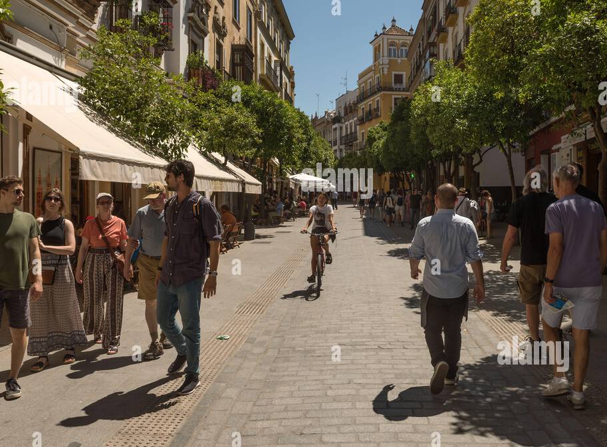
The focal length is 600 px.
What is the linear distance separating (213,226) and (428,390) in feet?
7.49

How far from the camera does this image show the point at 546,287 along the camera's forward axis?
4.59 m

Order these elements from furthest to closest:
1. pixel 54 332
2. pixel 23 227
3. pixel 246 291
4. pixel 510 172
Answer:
1. pixel 510 172
2. pixel 246 291
3. pixel 54 332
4. pixel 23 227

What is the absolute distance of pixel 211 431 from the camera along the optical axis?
13.9ft

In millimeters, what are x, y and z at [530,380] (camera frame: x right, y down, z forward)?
(2036, 1402, 5277)

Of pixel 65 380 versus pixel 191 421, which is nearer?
pixel 191 421

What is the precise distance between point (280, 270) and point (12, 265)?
873 centimetres

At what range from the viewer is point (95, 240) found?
6.61m

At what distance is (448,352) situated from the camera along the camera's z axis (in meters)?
5.07

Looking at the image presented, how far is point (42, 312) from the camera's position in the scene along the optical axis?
6027 mm

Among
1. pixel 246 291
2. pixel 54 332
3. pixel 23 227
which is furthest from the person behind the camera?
pixel 246 291

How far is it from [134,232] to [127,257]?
333 mm

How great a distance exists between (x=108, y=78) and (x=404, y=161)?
32368 mm

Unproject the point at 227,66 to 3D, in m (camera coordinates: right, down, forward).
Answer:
(-3.89, -8.02, 30.71)

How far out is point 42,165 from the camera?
12.6 m

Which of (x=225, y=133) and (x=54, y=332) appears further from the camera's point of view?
(x=225, y=133)

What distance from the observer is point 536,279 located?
19.0ft

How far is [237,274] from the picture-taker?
12771 mm

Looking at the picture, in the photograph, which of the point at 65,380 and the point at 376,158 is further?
the point at 376,158

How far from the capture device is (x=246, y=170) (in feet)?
104

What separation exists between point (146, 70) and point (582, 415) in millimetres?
10414

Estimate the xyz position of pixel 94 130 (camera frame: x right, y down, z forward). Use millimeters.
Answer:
(-3394, -1521, 9899)

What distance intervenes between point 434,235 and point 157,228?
2882 millimetres
